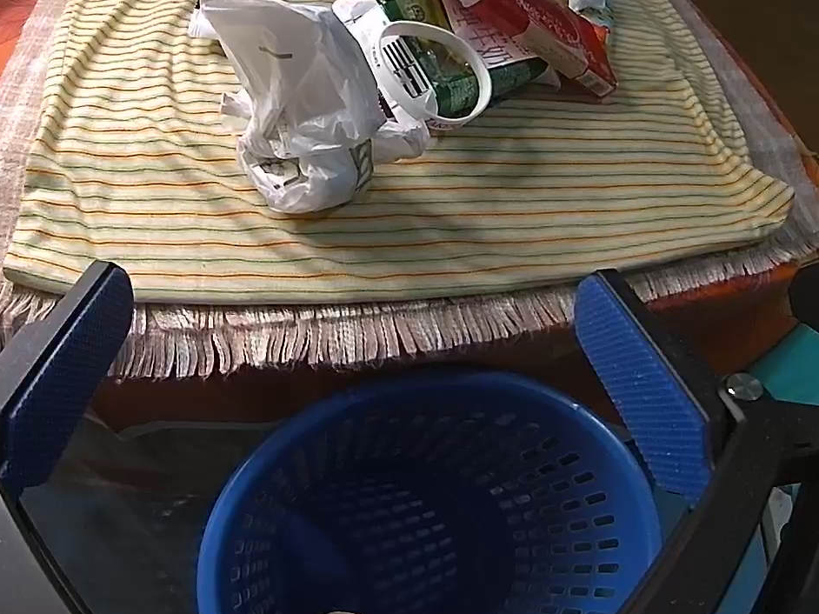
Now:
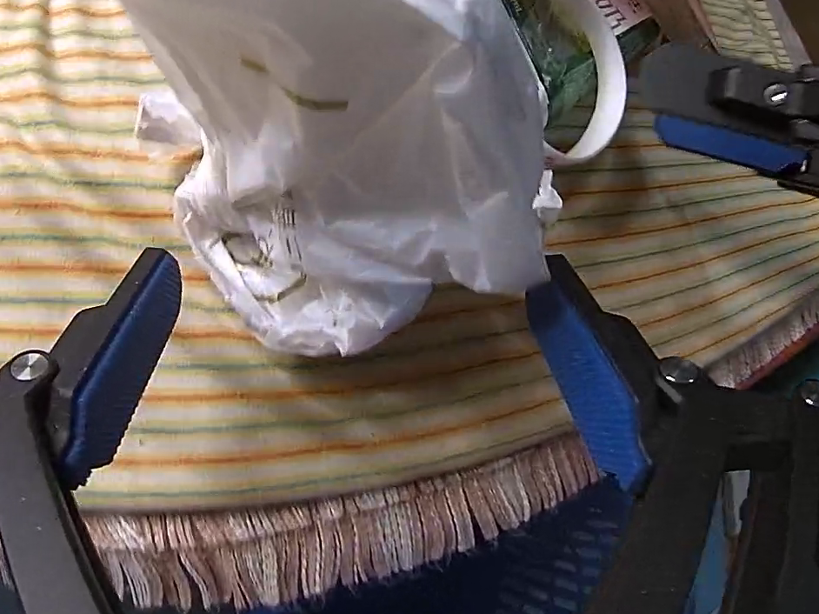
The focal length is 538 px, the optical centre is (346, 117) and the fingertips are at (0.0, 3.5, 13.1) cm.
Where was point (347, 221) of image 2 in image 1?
[305, 122]
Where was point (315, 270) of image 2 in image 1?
[296, 153]
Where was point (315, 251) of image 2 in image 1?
[295, 142]
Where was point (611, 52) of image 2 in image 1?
[483, 71]
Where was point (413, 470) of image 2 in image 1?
[357, 293]
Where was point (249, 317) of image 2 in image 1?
[267, 195]
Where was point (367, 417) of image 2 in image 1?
[331, 260]
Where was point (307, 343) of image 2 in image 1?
[292, 197]
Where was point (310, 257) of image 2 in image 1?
[294, 146]
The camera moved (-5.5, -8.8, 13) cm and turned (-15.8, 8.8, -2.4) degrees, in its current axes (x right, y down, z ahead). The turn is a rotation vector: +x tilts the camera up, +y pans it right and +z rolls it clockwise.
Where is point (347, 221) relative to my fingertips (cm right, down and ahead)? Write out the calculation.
Match in image 1: (305, 122)
Lens distortion: small
With the camera's turn undone = (305, 122) rotated by (15.8, -8.8, 2.4) degrees = (220, -36)
Disparity in y = -36 - 221 = -257 px
Pixels from centre = -36 - 117 = -153 px
Depth = (focal length * move down - pixels from centre * move ahead) / disparity = (538 * (-8.8) - (-153) * 13) / (-257) = (-4734.4 - (-1989)) / (-257) = -2745.4 / (-257) = 10.7 cm
Right of the camera = (x - centre x) * depth / focal length = (347 - 346) * 10.7 / 538 = 0.0 cm
Down from the camera = (y - centre y) * depth / focal length = (221 - 117) * 10.7 / 538 = 2.1 cm
Offset = (right, down, depth) - fingertips = (0.0, 2.1, 10.7) - (0.0, 3.5, 13.1) = (0.0, -1.4, -2.4) cm
Between the fingers? no
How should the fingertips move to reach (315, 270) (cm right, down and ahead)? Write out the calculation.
Match in image 1: (296, 153)
Lens distortion: small
With the camera's turn undone = (296, 153) rotated by (15.8, -8.8, 2.4) degrees = (210, -2)
Disparity in y = -2 - 270 = -272 px
Pixels from centre = -2 - 117 = -119 px
Depth = (focal length * move down - pixels from centre * move ahead) / disparity = (538 * (-8.8) - (-119) * 13) / (-272) = (-4734.4 - (-1547)) / (-272) = -3187.4 / (-272) = 11.7 cm
Right of the camera = (x - centre x) * depth / focal length = (315 - 346) * 11.7 / 538 = -0.7 cm
Down from the camera = (y - centre y) * depth / focal length = (270 - 117) * 11.7 / 538 = 3.3 cm
Offset = (right, down, depth) - fingertips = (-0.7, 3.3, 11.7) - (0.0, 3.5, 13.1) = (-0.7, -0.2, -1.4) cm
Between the fingers? yes
